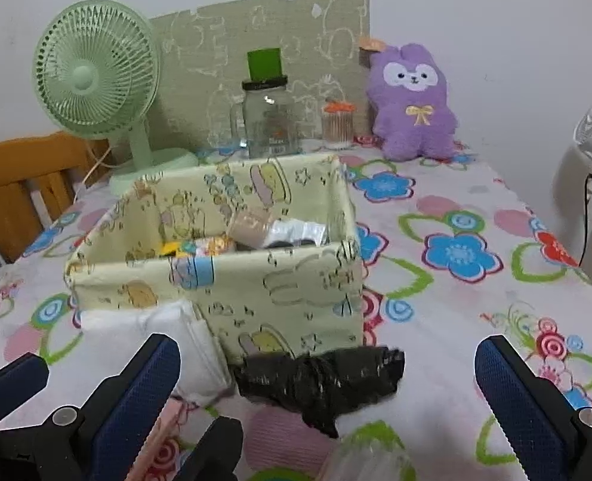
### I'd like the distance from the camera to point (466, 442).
17.8 centimetres

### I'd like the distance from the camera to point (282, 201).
33.8 centimetres

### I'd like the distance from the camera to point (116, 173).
60.8 centimetres

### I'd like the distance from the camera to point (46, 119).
66.6 centimetres

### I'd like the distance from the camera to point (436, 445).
18.2 centimetres

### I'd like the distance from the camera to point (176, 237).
36.0 centimetres

